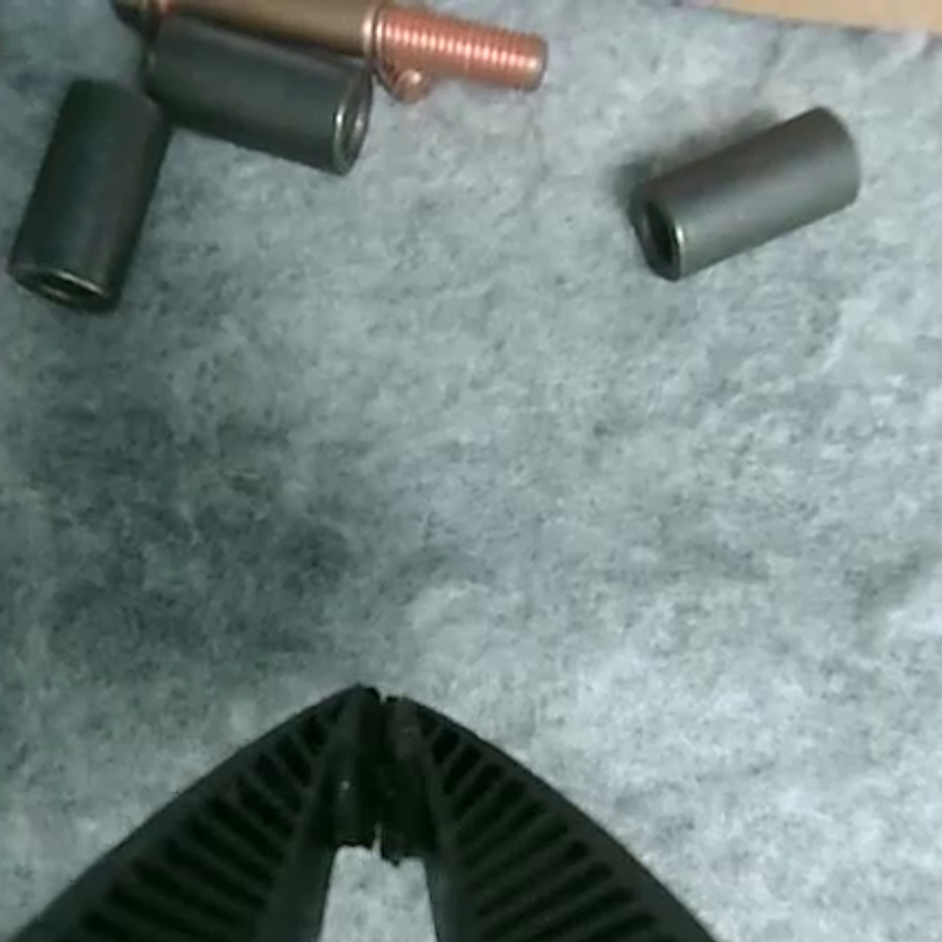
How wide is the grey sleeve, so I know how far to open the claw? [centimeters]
1.7cm
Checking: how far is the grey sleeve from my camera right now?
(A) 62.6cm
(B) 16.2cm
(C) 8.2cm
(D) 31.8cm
(B)
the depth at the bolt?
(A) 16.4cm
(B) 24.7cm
(A)
